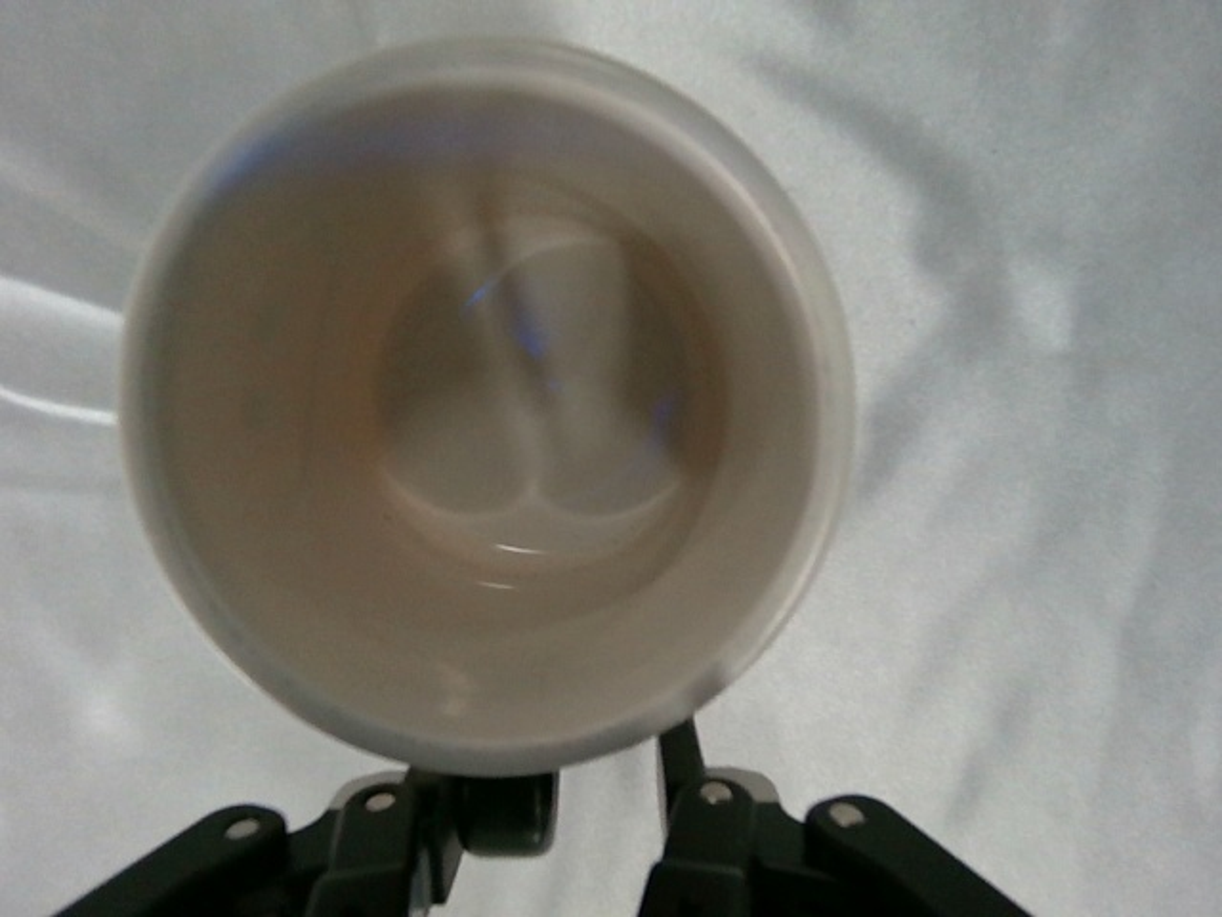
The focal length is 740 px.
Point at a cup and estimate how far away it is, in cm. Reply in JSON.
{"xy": [489, 381], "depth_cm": 17.2}
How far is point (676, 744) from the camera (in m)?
0.135
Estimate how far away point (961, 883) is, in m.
0.093
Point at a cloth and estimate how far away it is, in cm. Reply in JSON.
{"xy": [995, 660], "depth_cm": 19.8}
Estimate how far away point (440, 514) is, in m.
0.172
